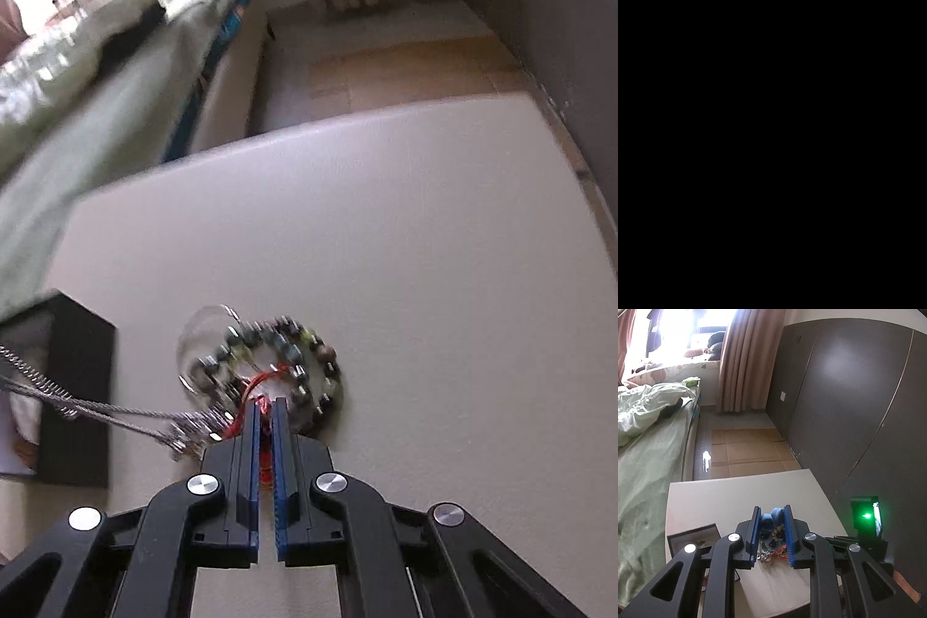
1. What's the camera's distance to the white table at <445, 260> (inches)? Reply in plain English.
From the viewpoint of this photo, the white table at <445, 260> is 7.5 inches away.
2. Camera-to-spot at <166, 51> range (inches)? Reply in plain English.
Relative to the camera, the spot at <166, 51> sits at a depth of 22.2 inches.
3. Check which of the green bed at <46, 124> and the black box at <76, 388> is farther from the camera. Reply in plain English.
Checking the green bed at <46, 124> against the black box at <76, 388>, the farther from the camera turns out to be the green bed.
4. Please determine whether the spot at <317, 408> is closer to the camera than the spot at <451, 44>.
yes
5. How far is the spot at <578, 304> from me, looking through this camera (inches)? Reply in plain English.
The spot at <578, 304> is at a depth of 6.1 inches.
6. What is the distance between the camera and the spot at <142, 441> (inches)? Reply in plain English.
Seen from the camera, the spot at <142, 441> lies at a depth of 7.9 inches.
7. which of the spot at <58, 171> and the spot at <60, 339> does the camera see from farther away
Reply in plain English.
Out of the spot at <58, 171> and the spot at <60, 339>, the one further from the camera is the spot at <58, 171>.
